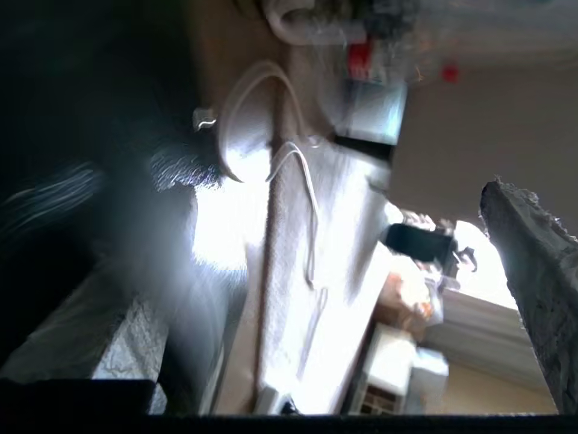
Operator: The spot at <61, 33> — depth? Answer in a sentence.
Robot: Along the camera's viewing axis, the spot at <61, 33> is 7 in out.
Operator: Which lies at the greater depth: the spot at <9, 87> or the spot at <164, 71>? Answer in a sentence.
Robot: Of the pair the spot at <9, 87> and the spot at <164, 71>, the one farther out is the spot at <164, 71>.
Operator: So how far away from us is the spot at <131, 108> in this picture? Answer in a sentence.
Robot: The distance between the lens and the spot at <131, 108> is 9 in.
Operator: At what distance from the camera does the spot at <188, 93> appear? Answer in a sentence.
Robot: The image puts the spot at <188, 93> at a depth of 11 in.
